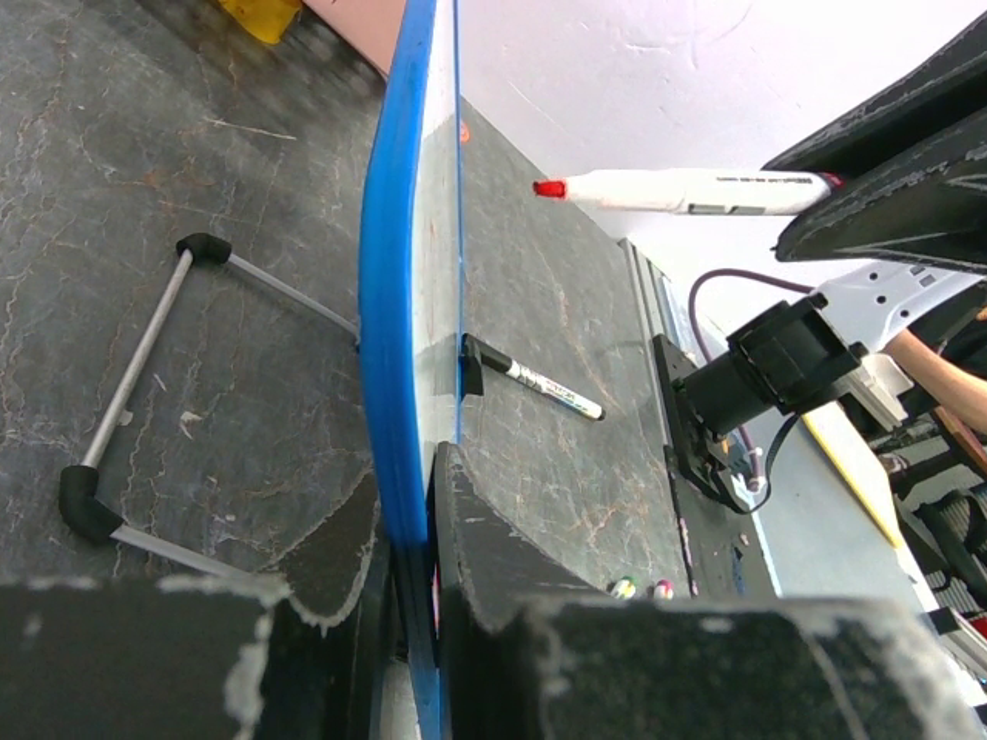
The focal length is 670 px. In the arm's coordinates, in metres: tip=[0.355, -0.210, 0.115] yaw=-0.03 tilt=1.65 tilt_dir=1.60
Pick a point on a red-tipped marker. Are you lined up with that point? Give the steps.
Red-tipped marker: pixel (552, 188)
Where the gripper would land if it went straight down: (211, 628)
Gap right in the picture ≈ -0.007 m, after correcting for the viewing angle (in raw pixels, the point is right of the landing spot)
Gap up in the picture ≈ 0.030 m
Picture right, in the arm's axes = (cos(yaw), sin(yaw)) = (cos(-0.03), sin(-0.03)) = (1.000, -0.030)
Picture up, in the arm's axes = (-sin(yaw), cos(yaw)) = (0.030, 1.000)
Move = gap right · picture right + gap up · picture up = -0.007 · (1.000, -0.030) + 0.030 · (0.030, 1.000) = (-0.006, 0.030) m
Target = tip + move = (0.355, -0.210) + (-0.006, 0.030) = (0.349, -0.180) m
Distance to move = √((-0.006)² + 0.030²) = 0.031 m
Lined up (within 0.02 m)? 0.031 ≥ 0.02, so no
